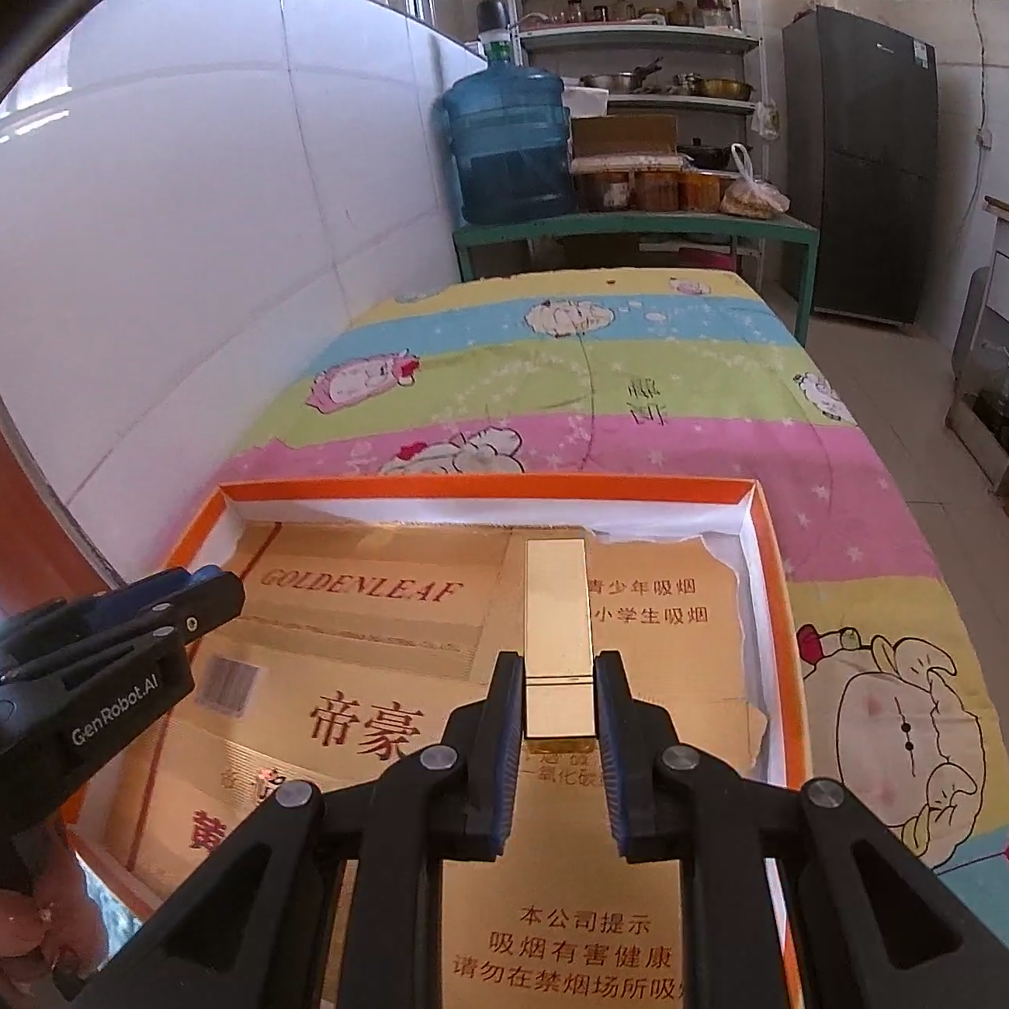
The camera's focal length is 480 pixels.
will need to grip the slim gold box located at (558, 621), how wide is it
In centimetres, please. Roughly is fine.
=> 2
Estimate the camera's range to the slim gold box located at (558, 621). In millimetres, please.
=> 124
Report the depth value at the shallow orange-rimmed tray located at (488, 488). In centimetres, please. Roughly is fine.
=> 22
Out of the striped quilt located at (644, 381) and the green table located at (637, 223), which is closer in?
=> striped quilt
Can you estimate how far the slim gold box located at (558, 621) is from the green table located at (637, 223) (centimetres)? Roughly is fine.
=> 102
